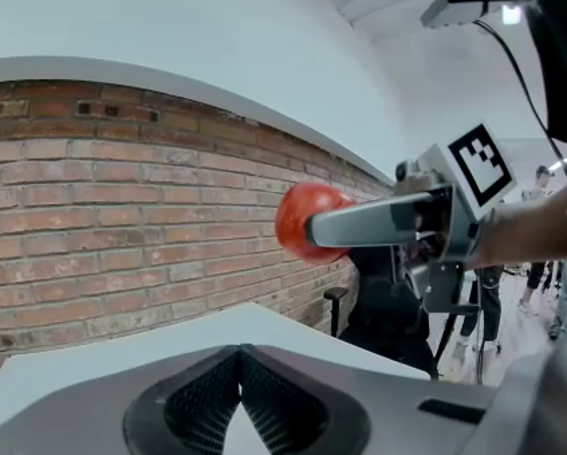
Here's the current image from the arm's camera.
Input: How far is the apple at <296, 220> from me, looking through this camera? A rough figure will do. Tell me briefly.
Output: Approximately 16 cm.
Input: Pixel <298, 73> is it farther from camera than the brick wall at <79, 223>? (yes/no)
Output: yes
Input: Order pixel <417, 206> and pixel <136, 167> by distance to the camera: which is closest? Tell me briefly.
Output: The nearer one is pixel <417, 206>.
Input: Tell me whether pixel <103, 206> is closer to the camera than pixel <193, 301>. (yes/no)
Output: yes
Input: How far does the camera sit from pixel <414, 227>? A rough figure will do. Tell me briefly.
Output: I'd estimate 14 cm.
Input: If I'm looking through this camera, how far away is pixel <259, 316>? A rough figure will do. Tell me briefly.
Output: Depth: 63 cm.
